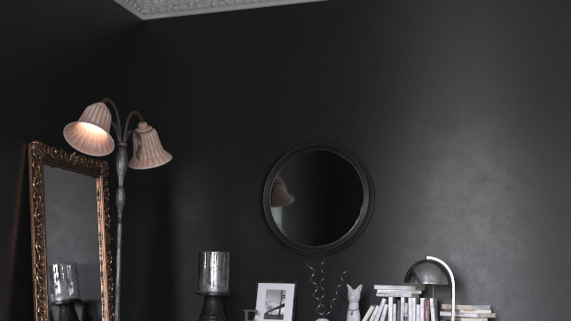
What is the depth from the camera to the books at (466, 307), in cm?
548.8
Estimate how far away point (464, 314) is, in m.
5.49
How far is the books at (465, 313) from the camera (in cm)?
552.2
